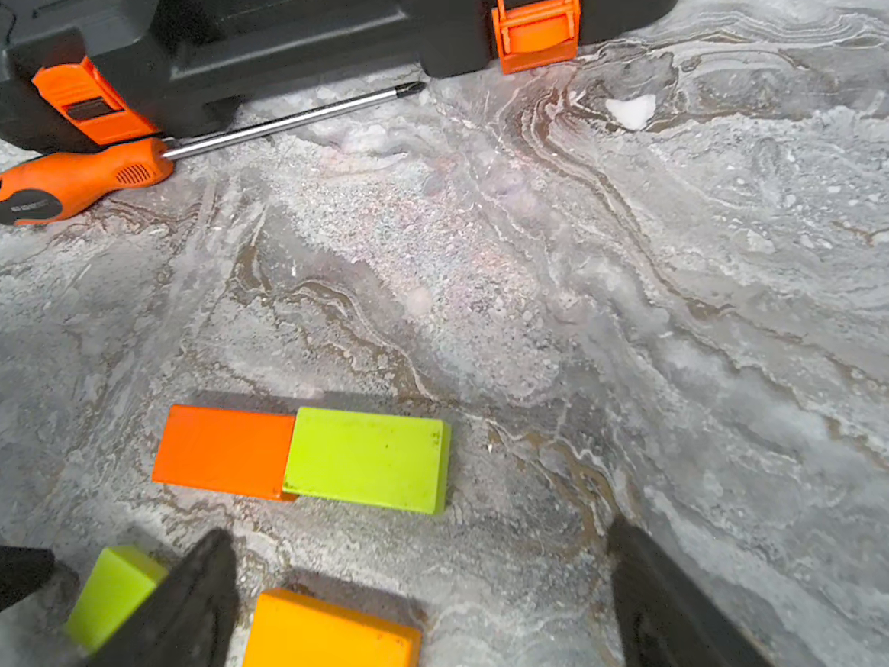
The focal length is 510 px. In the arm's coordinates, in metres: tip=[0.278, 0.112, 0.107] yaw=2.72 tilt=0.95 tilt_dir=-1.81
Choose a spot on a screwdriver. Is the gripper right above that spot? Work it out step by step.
Screwdriver: pixel (55, 186)
Spot straight below the gripper: (497, 553)
Gap right in the image ~ -0.228 m
Gap up in the image ~ 0.162 m
Image right, in the arm's axes = (cos(yaw), sin(yaw)) = (cos(2.72), sin(2.72)) = (-0.912, 0.409)
Image up, in the arm's axes = (-sin(yaw), cos(yaw)) = (-0.409, -0.912)
Move = gap right * image right + gap up * image up = -0.228 * (-0.912, 0.409) + 0.162 * (-0.409, -0.912) = (0.142, -0.241) m
New position = tip + move = (0.278, 0.112) + (0.142, -0.241) = (0.420, -0.129) m
Distance to move = sqrt(0.142**2 + (-0.241)**2) = 0.280 m
Lined up (within 0.02 m)? 0.280 >= 0.02, so no
